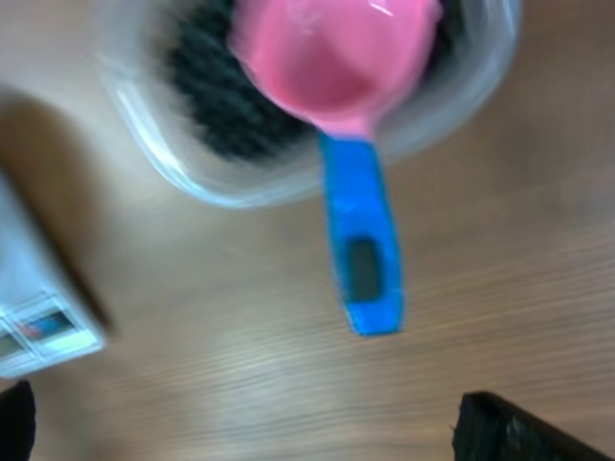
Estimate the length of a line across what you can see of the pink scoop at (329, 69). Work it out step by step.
Real size ~ 7.1 cm
Endpoints: (248, 69), (422, 69)
Apparent size = 422 - 248 = 174 px
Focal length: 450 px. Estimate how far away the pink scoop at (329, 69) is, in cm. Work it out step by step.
Distance from the camera = focal length * real size / apparent size = 450 * 7.1 / 174 = 18.4 cm
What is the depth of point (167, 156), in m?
0.21
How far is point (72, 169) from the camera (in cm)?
32.6
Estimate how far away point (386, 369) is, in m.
0.31
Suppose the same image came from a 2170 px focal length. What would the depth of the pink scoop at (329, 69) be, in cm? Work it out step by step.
Distance from the camera = focal length * real size / apparent size = 2170 * 7.1 / 174 = 88.5 cm
